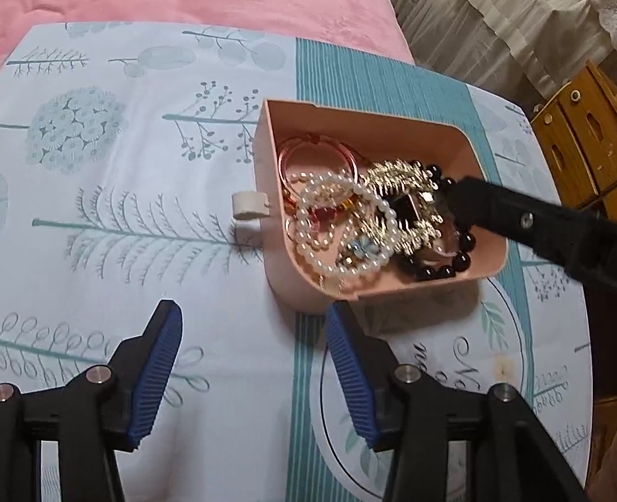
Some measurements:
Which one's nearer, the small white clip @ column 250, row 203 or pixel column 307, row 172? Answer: small white clip @ column 250, row 203
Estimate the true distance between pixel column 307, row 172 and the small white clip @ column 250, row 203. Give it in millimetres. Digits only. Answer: 73
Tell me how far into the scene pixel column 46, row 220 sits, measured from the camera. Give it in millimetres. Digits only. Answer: 181
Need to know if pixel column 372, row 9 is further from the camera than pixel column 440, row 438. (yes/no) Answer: yes
